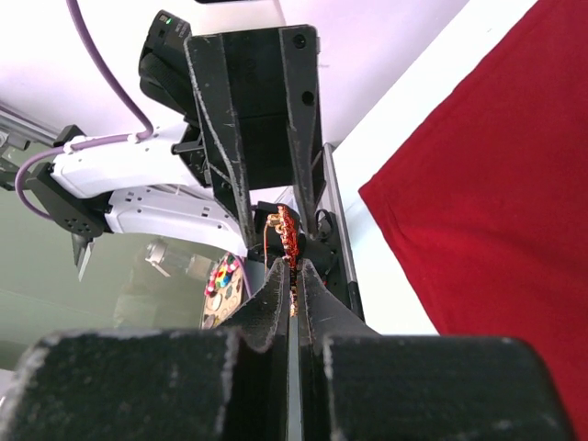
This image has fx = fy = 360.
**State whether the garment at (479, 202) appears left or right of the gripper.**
right

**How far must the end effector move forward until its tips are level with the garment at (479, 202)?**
~0.178m

